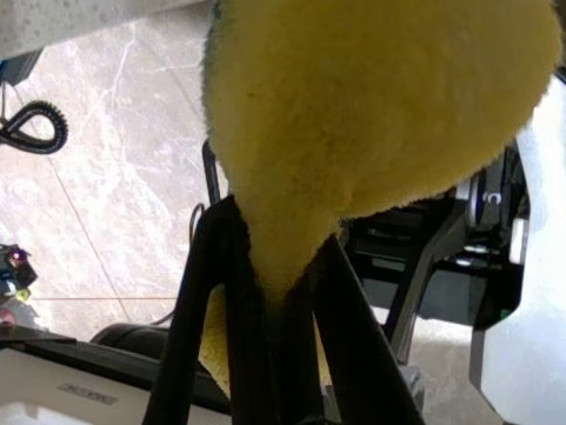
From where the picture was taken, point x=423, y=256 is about 949mm away.
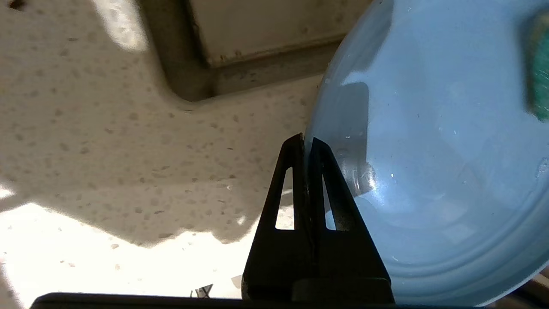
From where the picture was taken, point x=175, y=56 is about 129mm away.
